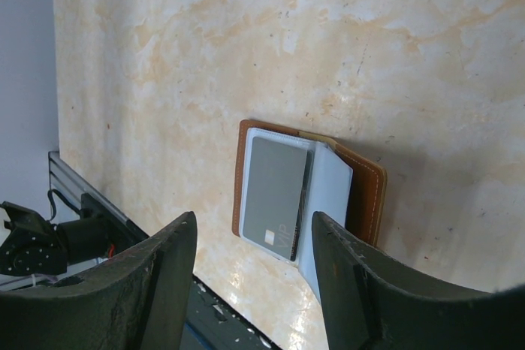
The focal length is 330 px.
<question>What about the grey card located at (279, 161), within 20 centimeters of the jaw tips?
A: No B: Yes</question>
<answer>B</answer>
